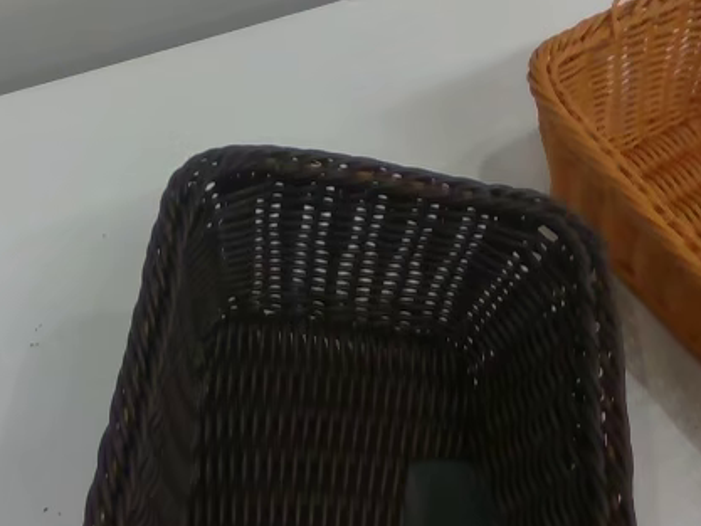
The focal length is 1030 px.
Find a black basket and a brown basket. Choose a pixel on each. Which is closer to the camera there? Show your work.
Black basket: at (345, 397), depth ≈ 51.6 cm
Brown basket: at (698, 162), depth ≈ 63.5 cm
Compare the depths: 51.6 < 63.5
Answer: black basket
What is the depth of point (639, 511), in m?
0.51
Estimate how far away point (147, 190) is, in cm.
60.5
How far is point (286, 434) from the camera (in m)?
0.50
